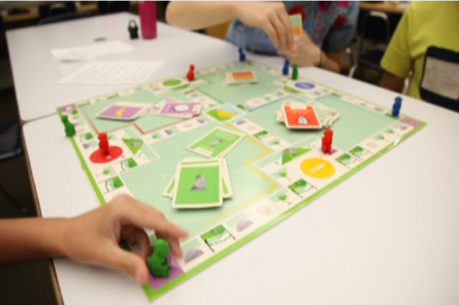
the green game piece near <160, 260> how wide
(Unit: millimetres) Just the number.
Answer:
21
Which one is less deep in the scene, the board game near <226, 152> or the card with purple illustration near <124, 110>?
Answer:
board game
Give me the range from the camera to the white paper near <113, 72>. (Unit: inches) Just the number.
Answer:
32.7
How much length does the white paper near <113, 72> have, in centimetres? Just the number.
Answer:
23.6
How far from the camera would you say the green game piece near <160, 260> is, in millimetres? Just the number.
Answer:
381
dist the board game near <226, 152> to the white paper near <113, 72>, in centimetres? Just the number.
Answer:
41.9
